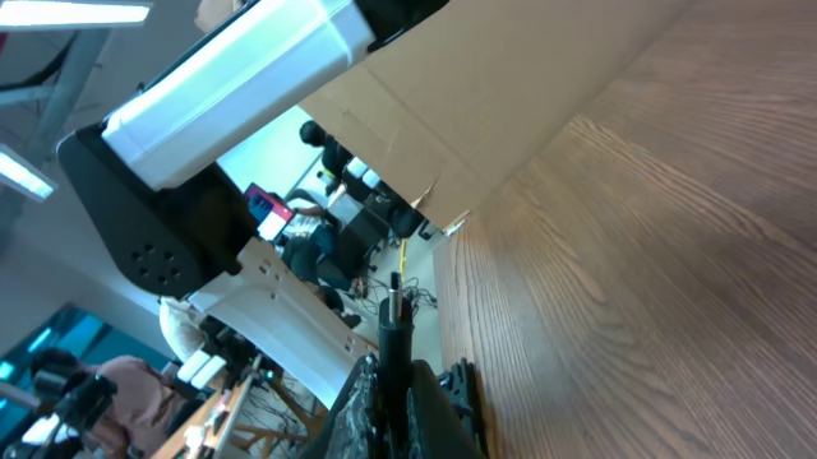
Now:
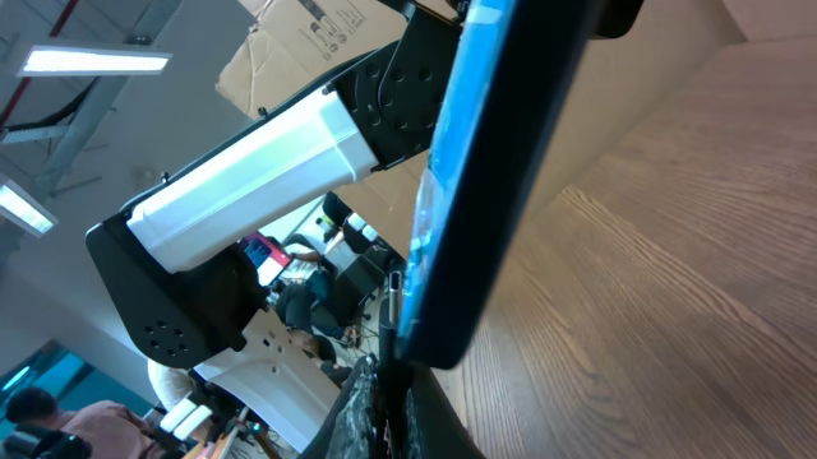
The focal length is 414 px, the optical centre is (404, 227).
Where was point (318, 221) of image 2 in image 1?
[319, 174]
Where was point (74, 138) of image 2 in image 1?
[62, 98]
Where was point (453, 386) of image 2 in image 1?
[460, 323]
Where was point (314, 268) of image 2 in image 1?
[318, 222]
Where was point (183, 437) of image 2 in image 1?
[200, 386]
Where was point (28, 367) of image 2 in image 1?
[50, 329]
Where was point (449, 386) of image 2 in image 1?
[456, 324]
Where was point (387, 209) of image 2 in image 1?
[386, 150]
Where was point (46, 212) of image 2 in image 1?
[44, 176]
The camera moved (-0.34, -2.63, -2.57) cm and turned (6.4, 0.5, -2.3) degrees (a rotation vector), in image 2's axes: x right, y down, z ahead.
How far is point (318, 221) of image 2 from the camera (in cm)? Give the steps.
Same point in image 1: (319, 174)
Lens distortion: small
Corrected for the turn = (319, 174) rotated by (-6.4, -0.5, 2.3) degrees = (317, 217)
Disparity in y = 217 − 221 = -4 px, too small to triangulate
Depth by eye ≈ 367.9 cm
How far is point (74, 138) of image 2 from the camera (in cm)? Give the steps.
Same point in image 1: (62, 98)
Lens distortion: small
Corrected for the turn = (62, 98) rotated by (-6.4, -0.5, 2.3) degrees = (71, 133)
Disparity in y = 133 − 138 = -5 px, too small to triangulate
Depth by eye ≈ 305.2 cm
